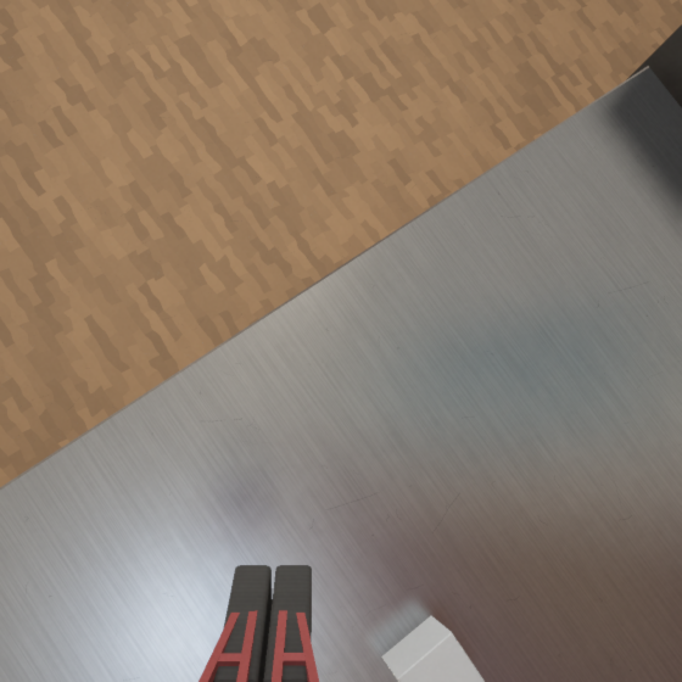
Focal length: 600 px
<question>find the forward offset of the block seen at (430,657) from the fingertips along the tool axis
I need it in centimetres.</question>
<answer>18.2 centimetres.</answer>
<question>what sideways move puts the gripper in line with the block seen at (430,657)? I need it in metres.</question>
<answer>0.076 metres right.</answer>
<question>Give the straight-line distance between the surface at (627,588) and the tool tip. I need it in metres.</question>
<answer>0.424 metres.</answer>
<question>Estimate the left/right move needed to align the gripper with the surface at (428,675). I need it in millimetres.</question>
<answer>74 millimetres right.</answer>
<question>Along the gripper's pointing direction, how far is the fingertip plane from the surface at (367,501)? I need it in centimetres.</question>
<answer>26.6 centimetres.</answer>
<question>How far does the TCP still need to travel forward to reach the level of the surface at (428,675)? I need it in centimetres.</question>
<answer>17.6 centimetres.</answer>
